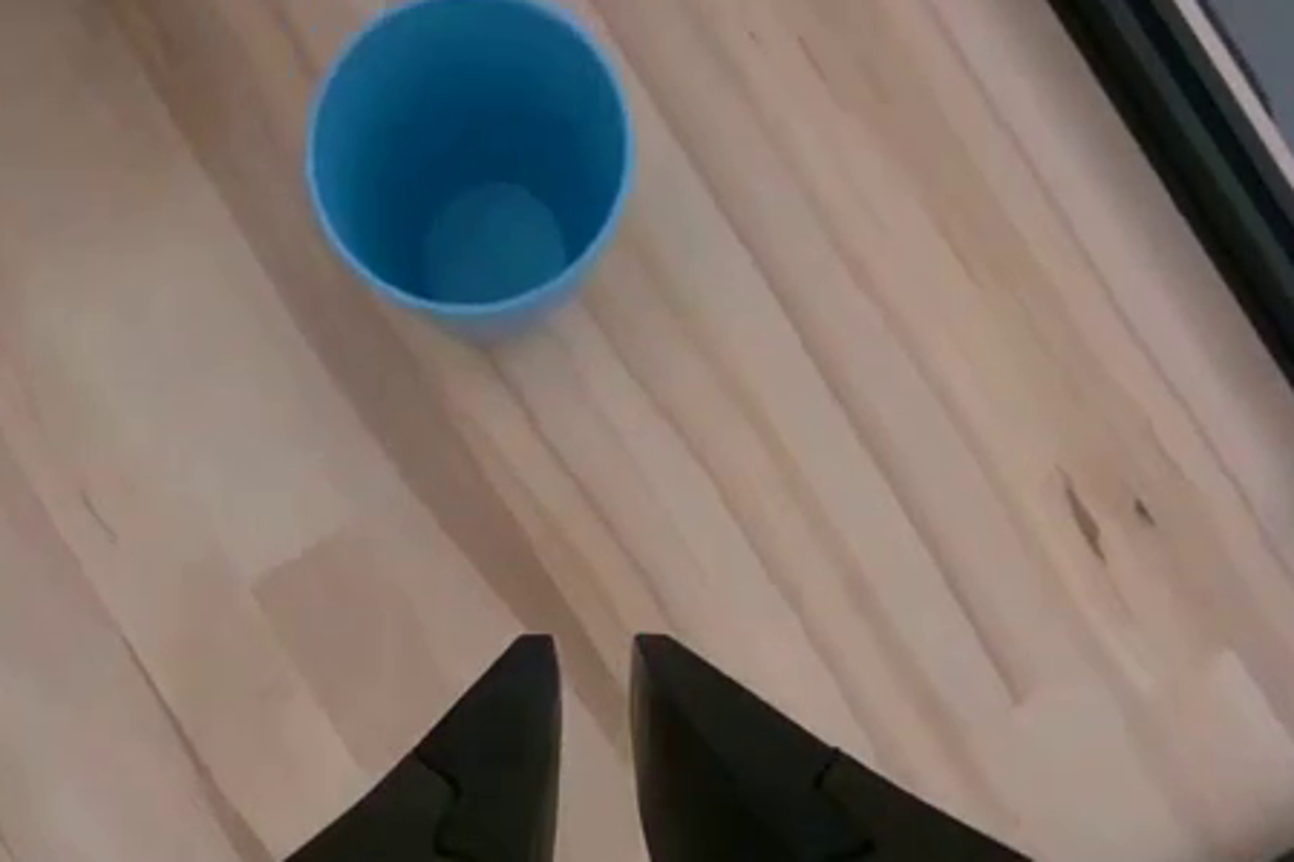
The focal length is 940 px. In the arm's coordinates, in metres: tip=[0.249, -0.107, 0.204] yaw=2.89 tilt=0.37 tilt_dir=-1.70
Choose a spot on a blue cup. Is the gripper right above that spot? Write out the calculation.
Blue cup: pixel (471, 139)
Where the gripper would land: (577, 570)
Error right in the picture ≈ -0.034 m
Error up in the picture ≈ 0.136 m
Picture right, in the arm's axes = (cos(yaw), sin(yaw)) = (cos(2.89), sin(2.89)) = (-0.969, 0.249)
Picture up, in the arm's axes = (-sin(yaw), cos(yaw)) = (-0.249, -0.969)
Move = error right × picture right + error up × picture up = -0.034 × (-0.969, 0.249) + 0.136 × (-0.249, -0.969) = (-0.001, -0.140) m
Goal = tip + move = (0.249, -0.107) + (-0.001, -0.140) = (0.248, -0.247) m
Length of the move = √((-0.001)² + (-0.140)²) = 0.140 m
Lined up (within 0.02 m)? 0.140 ≥ 0.02, so no
